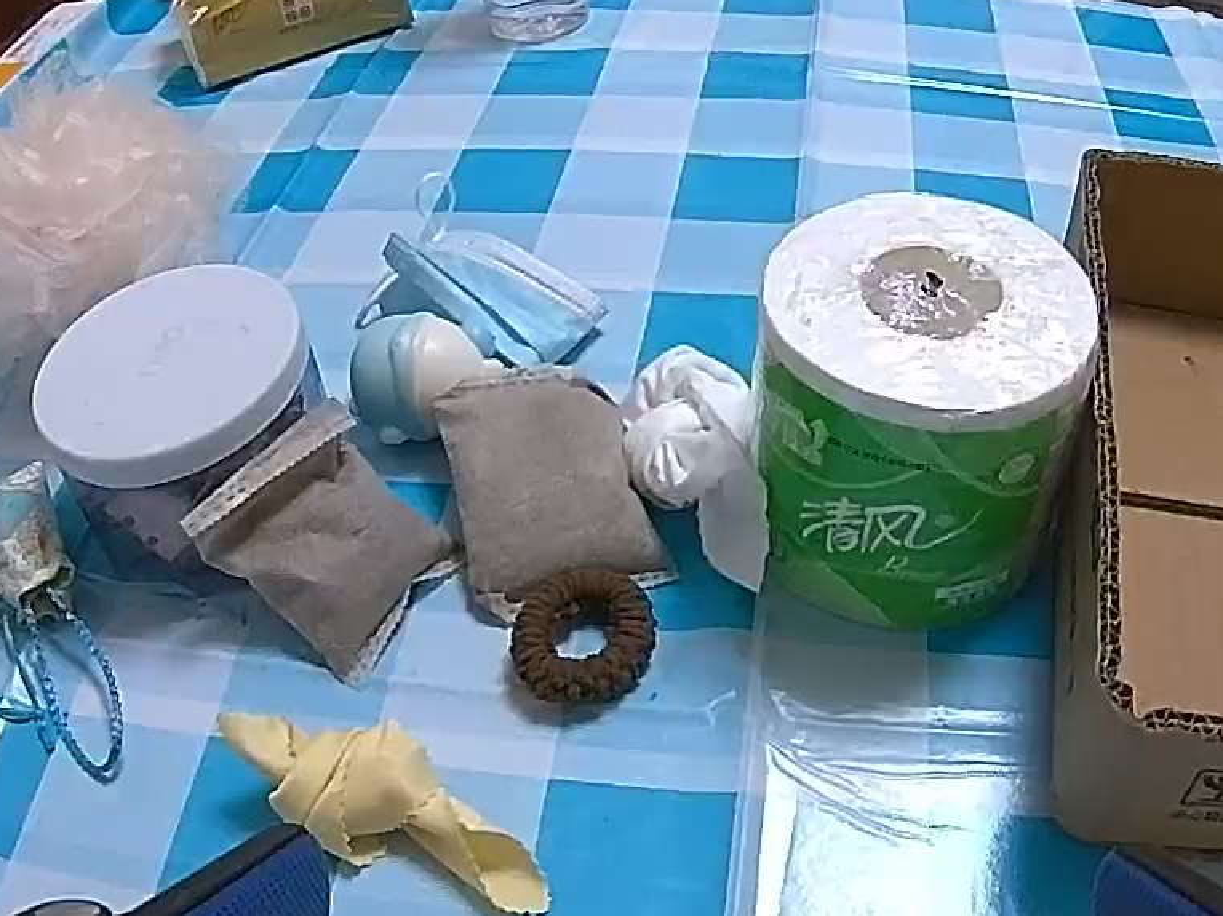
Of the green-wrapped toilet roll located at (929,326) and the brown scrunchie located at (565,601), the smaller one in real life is the brown scrunchie.
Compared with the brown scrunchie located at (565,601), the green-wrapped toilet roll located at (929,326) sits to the right in the photo.
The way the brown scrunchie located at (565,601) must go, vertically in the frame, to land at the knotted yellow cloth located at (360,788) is down.
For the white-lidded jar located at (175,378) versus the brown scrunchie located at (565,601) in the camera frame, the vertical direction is up.
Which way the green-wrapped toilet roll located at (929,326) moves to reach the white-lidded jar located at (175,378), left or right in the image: left.
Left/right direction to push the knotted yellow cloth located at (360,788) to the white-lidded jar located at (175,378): left.
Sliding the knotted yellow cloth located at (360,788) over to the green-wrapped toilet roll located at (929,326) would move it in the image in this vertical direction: up.
